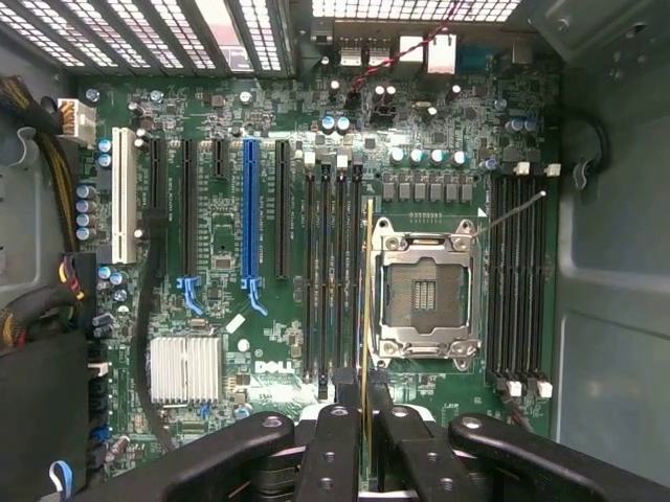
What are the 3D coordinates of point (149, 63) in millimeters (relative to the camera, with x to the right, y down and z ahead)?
(-114, -119, 252)

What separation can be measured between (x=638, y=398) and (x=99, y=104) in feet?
1.190

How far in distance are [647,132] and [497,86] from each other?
99 millimetres

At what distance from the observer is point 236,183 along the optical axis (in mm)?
274

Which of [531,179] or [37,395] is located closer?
[37,395]

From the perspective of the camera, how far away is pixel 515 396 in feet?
0.914

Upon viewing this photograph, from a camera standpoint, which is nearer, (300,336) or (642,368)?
(642,368)

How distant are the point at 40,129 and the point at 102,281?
0.316ft

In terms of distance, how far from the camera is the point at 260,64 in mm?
251

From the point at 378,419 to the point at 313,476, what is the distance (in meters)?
0.040

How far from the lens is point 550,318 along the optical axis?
0.281 meters

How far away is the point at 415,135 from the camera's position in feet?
0.905

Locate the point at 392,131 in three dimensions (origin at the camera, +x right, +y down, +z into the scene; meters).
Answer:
(0.039, -0.084, 0.275)

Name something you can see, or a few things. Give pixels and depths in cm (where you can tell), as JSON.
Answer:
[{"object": "ram", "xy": [366, 302]}, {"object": "motherboard", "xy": [219, 241], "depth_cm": 27.5}, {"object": "empty processor socket", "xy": [424, 294], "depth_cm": 27.8}]

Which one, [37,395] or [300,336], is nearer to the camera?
[37,395]

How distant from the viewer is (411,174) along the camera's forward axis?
0.905ft

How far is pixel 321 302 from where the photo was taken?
27.5 cm

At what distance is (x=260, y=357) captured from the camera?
0.278 m
